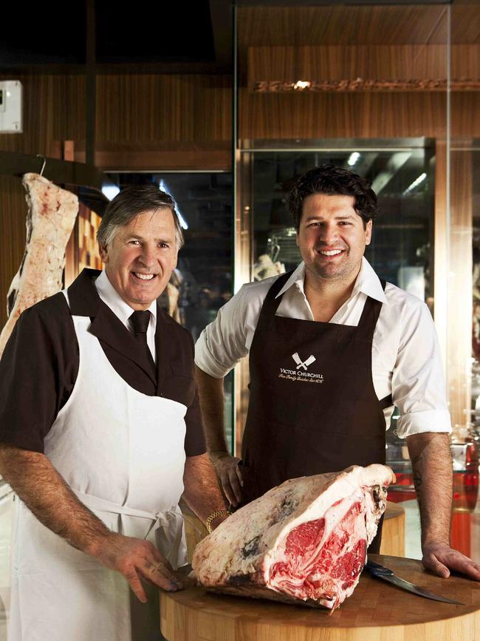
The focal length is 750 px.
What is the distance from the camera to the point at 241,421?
3.44 meters

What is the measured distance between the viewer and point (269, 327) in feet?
6.91

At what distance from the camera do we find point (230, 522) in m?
1.37

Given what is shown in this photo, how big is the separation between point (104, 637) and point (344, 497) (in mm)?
616

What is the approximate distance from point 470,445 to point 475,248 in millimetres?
907

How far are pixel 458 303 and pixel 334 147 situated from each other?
0.94 metres

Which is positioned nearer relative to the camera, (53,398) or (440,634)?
(440,634)

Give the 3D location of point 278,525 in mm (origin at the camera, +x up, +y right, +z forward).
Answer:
(-351, 65, 1290)

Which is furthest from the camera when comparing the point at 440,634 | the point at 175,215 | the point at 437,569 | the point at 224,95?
the point at 224,95

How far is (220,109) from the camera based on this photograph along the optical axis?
4.29 m

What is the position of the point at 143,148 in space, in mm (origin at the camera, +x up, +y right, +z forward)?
(1004, -562, 4383)

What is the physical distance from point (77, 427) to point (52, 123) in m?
3.15

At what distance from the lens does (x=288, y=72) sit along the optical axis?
353 cm

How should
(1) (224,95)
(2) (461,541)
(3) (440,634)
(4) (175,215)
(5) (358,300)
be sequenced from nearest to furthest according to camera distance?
(3) (440,634) < (4) (175,215) < (5) (358,300) < (2) (461,541) < (1) (224,95)

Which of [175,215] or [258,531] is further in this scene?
[175,215]

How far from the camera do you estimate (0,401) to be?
147cm

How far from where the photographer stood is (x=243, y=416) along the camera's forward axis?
3447mm

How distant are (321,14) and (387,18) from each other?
0.29 m

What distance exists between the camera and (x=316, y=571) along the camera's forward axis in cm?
124

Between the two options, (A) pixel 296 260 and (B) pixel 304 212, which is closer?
(B) pixel 304 212

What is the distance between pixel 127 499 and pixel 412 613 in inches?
25.6

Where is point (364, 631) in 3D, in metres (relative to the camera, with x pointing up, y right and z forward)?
(-0.48, 0.19, 1.16)

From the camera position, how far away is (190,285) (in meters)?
4.52
